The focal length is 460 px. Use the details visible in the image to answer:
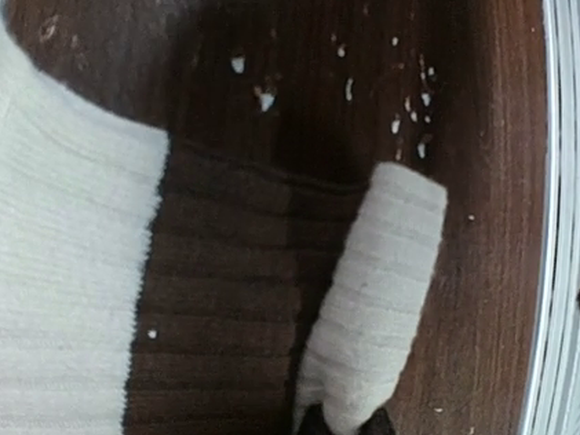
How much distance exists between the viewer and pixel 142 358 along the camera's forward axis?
0.07 metres

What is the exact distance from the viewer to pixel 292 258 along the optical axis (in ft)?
0.31

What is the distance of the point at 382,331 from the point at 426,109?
6.6 centimetres

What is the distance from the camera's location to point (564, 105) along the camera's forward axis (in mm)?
204

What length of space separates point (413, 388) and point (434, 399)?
0.049 feet

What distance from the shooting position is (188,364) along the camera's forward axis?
80 millimetres

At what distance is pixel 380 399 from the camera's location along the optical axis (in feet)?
0.29

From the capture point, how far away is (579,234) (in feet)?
0.74

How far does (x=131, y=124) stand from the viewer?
7.1cm

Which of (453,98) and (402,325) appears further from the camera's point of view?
(453,98)

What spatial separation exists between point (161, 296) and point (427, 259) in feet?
0.17

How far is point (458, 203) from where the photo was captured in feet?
0.45

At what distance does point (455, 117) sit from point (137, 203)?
0.10 metres

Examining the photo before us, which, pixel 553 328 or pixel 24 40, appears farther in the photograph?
pixel 553 328

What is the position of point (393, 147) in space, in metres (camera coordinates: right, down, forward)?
(0.026, -0.018, 0.114)

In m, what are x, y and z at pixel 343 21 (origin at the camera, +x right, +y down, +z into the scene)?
(0.012, -0.045, 0.100)

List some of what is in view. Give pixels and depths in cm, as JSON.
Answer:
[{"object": "cream sock", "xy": [13, 300], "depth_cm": 6.0}]

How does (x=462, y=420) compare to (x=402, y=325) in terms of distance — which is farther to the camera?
(x=462, y=420)
